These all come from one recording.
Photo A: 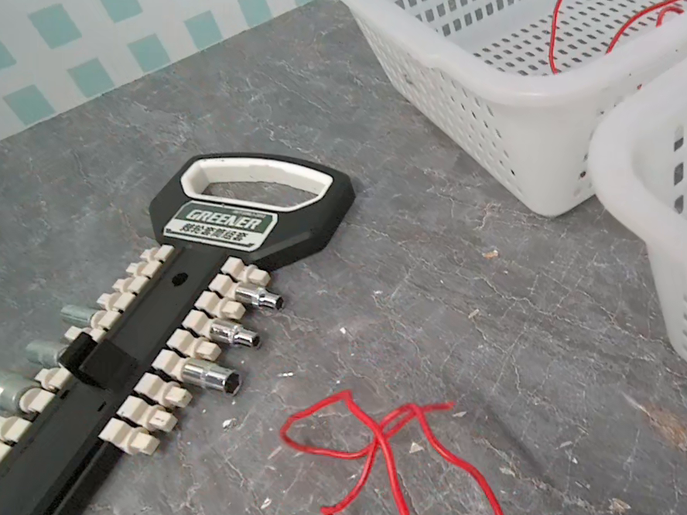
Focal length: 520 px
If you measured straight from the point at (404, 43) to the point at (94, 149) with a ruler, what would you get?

about 32.7 cm

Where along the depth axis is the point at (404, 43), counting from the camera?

about 24.0 cm

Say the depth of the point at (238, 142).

about 43.3 cm

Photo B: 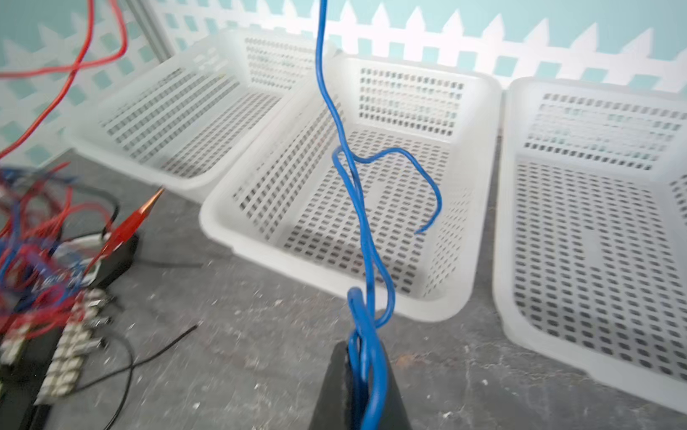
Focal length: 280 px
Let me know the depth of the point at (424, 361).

about 28.8 cm

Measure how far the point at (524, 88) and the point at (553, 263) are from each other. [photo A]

about 10.6 cm

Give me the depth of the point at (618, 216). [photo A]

about 14.2 cm

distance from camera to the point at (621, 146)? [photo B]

about 36.2 cm

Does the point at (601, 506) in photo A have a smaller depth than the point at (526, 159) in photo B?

yep

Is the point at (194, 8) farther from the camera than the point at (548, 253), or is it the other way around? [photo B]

the point at (194, 8)

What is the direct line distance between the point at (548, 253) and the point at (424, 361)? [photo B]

about 19.3 cm

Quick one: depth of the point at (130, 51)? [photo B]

about 66.6 cm

